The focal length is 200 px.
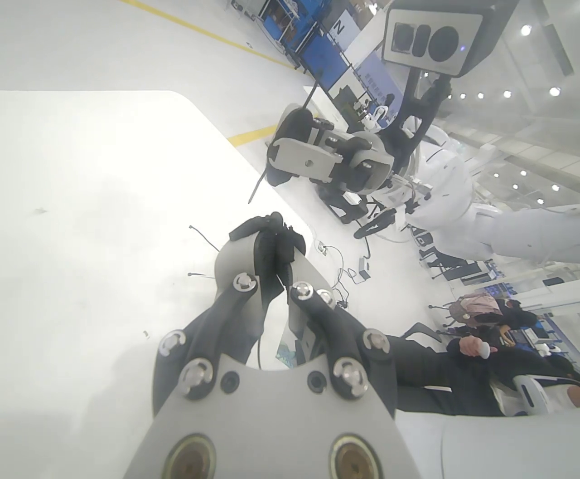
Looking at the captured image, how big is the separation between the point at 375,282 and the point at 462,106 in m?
5.654

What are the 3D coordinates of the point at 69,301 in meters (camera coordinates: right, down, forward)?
(-0.253, 0.077, 0.244)

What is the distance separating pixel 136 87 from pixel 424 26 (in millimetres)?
1889

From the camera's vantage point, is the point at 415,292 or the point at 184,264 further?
the point at 415,292

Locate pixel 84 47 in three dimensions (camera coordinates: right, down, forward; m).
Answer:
(-1.211, -1.184, 1.261)

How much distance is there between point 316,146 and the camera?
14.7 cm

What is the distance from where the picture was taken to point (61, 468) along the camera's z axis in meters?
0.189

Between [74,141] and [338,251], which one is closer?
[74,141]

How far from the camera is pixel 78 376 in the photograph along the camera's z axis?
8.73 inches

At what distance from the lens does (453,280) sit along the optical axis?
4414mm

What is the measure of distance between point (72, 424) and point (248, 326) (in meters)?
0.271

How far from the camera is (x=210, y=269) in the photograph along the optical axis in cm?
38.7

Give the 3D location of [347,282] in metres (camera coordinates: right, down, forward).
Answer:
(0.706, 0.461, 2.070)

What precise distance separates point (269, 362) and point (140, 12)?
3029 millimetres

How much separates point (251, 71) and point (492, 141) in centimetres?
562.5

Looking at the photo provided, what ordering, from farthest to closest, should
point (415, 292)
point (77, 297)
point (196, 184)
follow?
point (415, 292) > point (196, 184) > point (77, 297)

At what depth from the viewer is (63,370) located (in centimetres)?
21.7

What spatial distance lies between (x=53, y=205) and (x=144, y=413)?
296mm

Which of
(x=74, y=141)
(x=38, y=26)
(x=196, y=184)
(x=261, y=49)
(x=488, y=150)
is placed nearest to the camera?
(x=74, y=141)

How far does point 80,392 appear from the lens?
8.55 inches

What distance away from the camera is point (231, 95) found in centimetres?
231.5

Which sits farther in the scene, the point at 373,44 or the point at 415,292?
the point at 373,44

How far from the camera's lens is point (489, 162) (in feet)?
15.698
